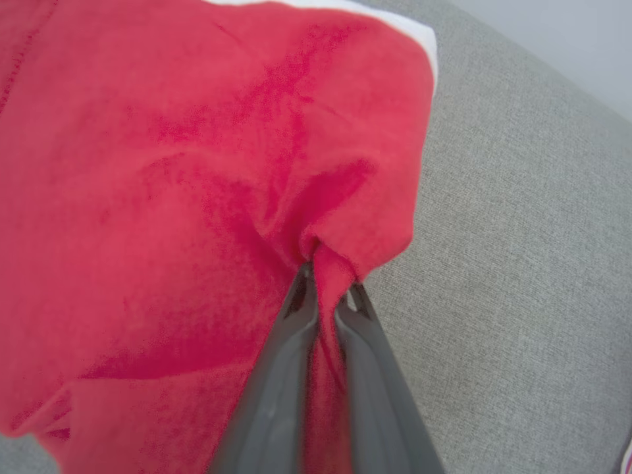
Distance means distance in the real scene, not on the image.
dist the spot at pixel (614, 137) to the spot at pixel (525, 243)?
0.132 m

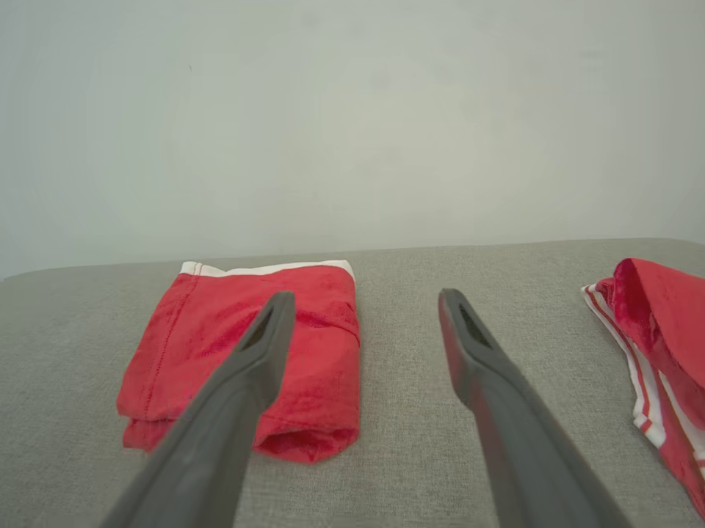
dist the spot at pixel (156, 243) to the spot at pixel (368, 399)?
0.639 m

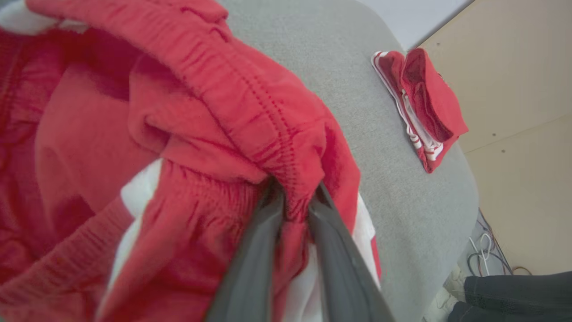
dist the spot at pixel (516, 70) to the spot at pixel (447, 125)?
0.695 m

